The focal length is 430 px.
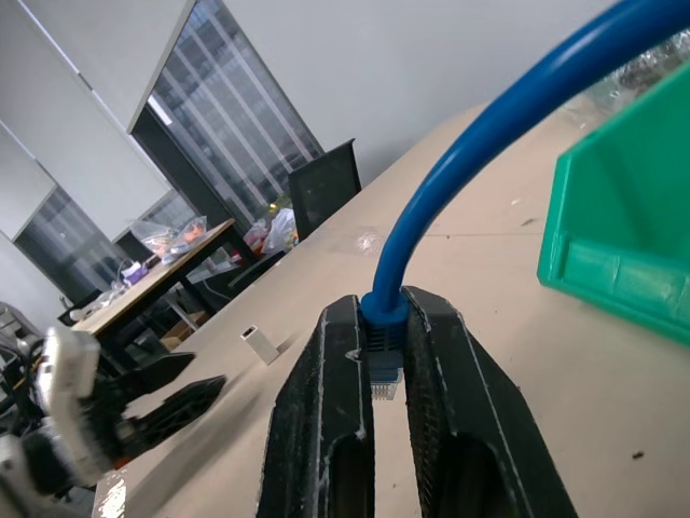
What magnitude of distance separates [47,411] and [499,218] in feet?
1.15

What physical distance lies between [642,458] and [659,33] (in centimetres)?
13.9

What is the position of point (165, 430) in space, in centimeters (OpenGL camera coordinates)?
(-13.3, -13.0, -32.2)

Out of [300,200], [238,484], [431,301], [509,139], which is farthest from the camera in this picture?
[300,200]

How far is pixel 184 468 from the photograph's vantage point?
1.066 feet

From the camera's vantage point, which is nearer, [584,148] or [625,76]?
[584,148]

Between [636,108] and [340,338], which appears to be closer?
[340,338]

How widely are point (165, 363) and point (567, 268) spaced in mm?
311

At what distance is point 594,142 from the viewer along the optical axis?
7.65 inches

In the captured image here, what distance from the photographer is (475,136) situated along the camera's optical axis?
62mm

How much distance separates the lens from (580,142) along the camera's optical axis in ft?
0.65

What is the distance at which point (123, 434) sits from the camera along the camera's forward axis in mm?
297

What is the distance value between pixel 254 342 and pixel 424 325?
31.2 cm

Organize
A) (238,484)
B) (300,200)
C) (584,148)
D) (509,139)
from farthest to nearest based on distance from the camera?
(300,200), (238,484), (584,148), (509,139)

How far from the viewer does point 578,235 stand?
193 millimetres

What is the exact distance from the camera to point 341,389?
64 mm

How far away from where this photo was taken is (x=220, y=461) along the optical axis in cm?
30.2

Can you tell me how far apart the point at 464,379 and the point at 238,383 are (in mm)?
359

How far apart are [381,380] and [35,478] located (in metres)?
0.30

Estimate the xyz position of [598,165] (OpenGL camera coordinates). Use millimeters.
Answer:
(120, 43, -195)

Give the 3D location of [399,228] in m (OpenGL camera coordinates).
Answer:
(0.010, 0.005, -0.073)

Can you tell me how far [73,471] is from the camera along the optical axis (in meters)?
0.28

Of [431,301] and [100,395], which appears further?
[100,395]
